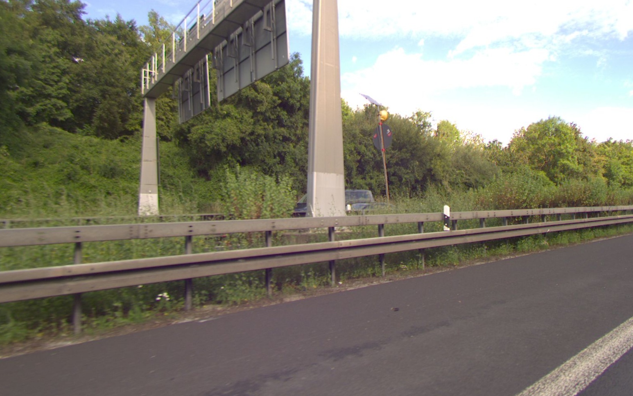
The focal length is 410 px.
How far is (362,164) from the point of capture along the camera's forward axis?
3517 centimetres

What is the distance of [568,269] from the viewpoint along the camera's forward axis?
8025 mm

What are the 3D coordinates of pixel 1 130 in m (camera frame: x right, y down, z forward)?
(-18.23, -3.74, 24.26)

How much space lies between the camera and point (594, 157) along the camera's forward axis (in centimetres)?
6033

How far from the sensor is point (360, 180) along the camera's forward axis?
3347 centimetres

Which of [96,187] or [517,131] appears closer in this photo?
[96,187]

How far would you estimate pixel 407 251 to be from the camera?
9.17 metres

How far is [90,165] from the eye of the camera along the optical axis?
26195 mm

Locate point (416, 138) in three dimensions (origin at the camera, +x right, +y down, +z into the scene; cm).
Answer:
(902, -514, 3631)

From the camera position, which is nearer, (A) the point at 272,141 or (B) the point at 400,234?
(B) the point at 400,234

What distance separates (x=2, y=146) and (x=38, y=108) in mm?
10545

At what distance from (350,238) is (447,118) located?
77.6 metres

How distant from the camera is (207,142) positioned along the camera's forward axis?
2645 cm

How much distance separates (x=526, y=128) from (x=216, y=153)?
53.3 m

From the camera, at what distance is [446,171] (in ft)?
129

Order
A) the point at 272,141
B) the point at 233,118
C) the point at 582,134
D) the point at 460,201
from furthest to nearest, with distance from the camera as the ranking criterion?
the point at 582,134, the point at 272,141, the point at 233,118, the point at 460,201

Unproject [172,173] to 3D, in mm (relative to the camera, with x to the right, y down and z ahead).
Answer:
(-10035, -1636, 28690)

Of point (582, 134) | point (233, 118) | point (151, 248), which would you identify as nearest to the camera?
point (151, 248)

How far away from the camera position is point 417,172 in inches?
1476

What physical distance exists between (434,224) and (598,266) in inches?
136

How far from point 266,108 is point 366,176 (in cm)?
1124

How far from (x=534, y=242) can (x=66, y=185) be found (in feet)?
75.8

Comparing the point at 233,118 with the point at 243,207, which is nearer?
the point at 243,207
